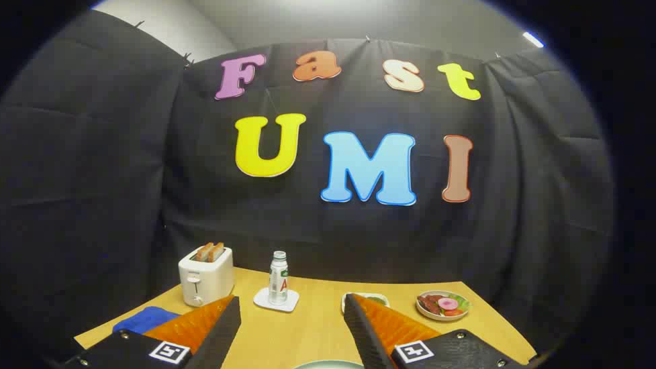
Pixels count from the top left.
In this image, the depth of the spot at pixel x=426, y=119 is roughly 81 cm.
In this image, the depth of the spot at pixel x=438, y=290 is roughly 71 cm.
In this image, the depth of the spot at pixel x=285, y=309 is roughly 52 cm.
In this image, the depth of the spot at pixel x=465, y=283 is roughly 75 cm.
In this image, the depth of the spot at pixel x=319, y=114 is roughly 85 cm.
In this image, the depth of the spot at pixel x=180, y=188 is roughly 88 cm.
